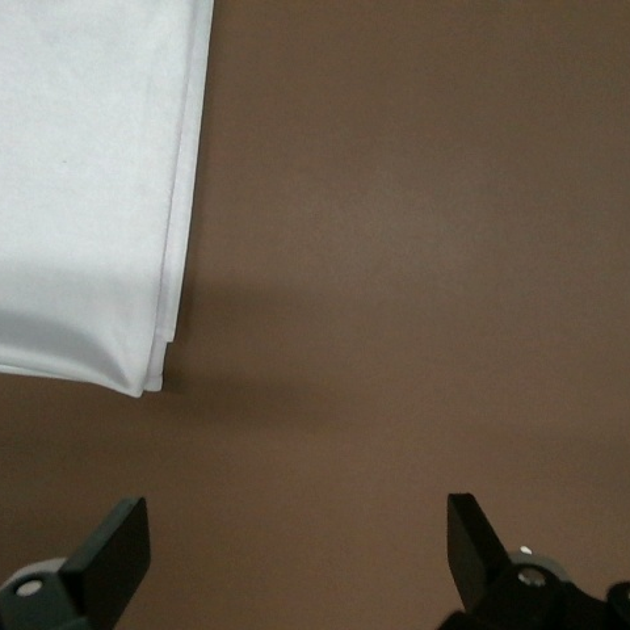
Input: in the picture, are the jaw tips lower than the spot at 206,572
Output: No.
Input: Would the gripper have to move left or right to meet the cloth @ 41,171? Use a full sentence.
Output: To bring the tool in line with the cloth @ 41,171, nudge it left.
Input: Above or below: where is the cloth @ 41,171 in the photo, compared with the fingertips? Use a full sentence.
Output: In the photo, the cloth @ 41,171 is above the fingertips.
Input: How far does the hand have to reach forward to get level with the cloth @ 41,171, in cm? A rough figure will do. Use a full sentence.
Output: Ignoring sideways offset, the cloth @ 41,171 is ahead of the fingertips along the gripper's pointing direction by 21 cm.
